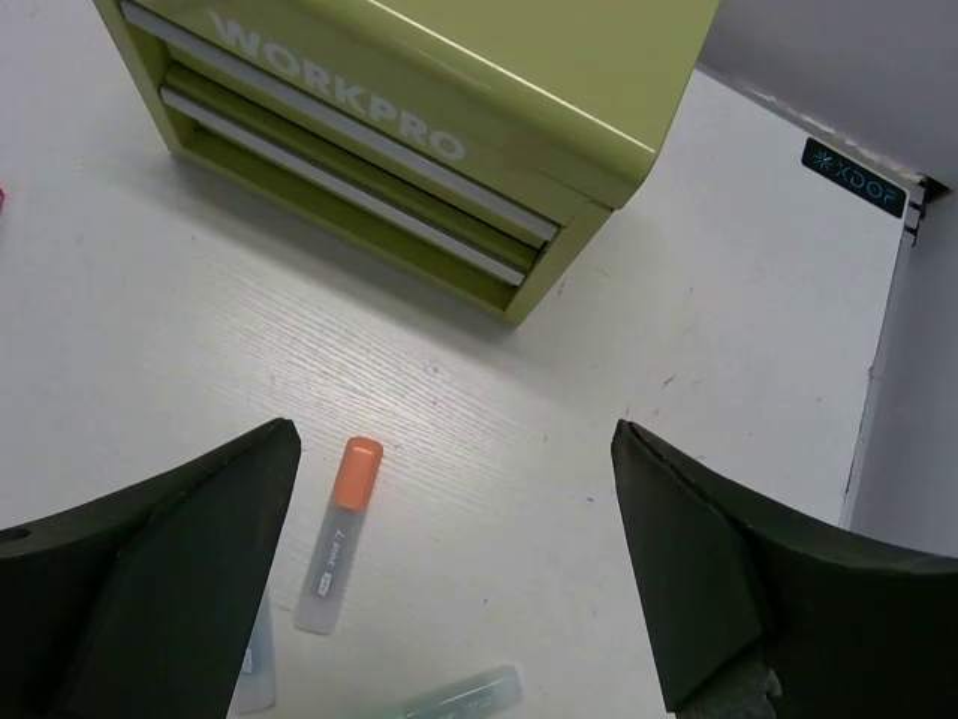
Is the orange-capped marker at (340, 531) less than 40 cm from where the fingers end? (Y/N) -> Y
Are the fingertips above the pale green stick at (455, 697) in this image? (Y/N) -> Y
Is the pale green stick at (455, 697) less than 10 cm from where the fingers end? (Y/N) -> N
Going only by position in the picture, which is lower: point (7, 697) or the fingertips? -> point (7, 697)
